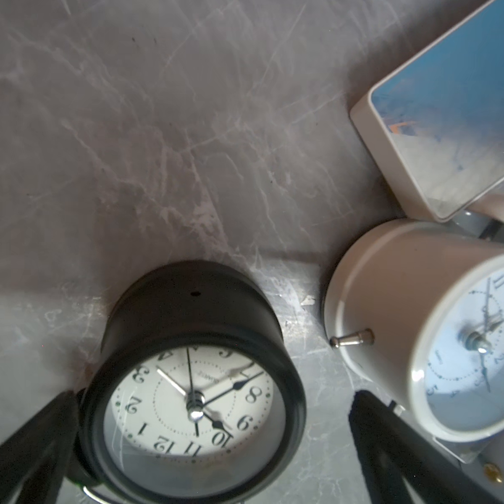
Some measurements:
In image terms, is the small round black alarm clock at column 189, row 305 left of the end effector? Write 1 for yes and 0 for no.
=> 1
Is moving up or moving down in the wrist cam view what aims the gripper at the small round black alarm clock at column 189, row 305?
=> up
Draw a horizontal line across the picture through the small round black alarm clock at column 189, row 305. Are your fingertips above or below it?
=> below
